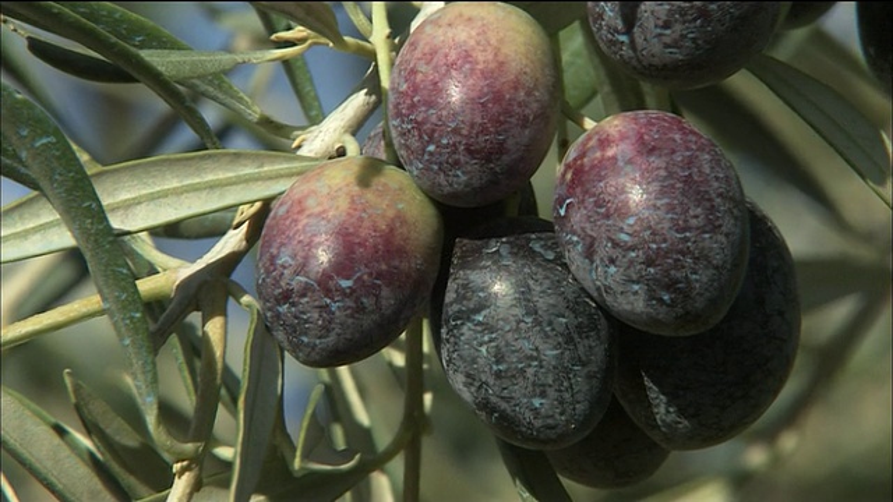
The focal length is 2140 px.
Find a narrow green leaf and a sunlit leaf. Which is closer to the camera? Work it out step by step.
Narrow green leaf: pixel (754, 140), depth: about 28.3 cm
Sunlit leaf: pixel (205, 60), depth: about 21.7 cm
Depths: 21.7 < 28.3
Closer: sunlit leaf
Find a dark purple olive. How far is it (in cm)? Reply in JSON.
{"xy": [719, 356], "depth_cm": 20.6}
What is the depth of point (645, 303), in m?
0.20
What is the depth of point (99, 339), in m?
0.34
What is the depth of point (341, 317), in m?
0.20
